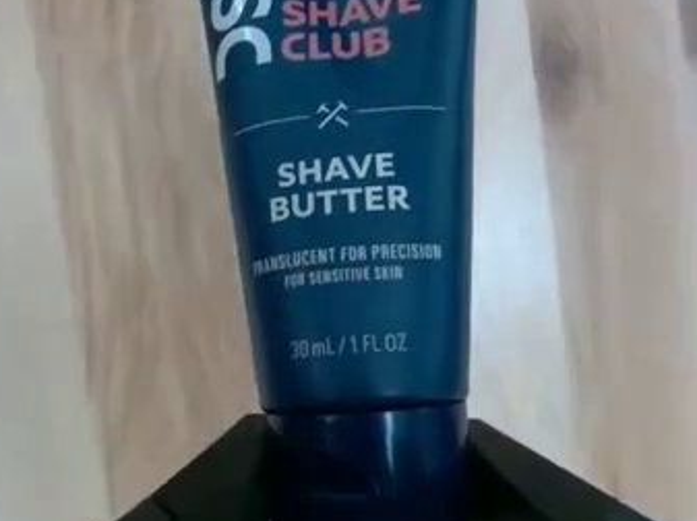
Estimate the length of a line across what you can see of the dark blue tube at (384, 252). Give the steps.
True span ≈ 3.0 cm
Edges: (238, 252), (470, 252)
Span in the image = 470 - 238 = 232 px
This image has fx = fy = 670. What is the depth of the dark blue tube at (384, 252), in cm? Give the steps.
Depth = focal length * true span / span in the image = 670 * 3.0 / 232 = 8.7 cm
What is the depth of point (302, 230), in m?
0.08
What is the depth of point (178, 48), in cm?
18.5
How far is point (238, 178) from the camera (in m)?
0.09
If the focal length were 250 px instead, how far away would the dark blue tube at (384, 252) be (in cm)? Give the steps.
Depth = focal length * true span / span in the image = 250 * 3.0 / 232 = 3.2 cm
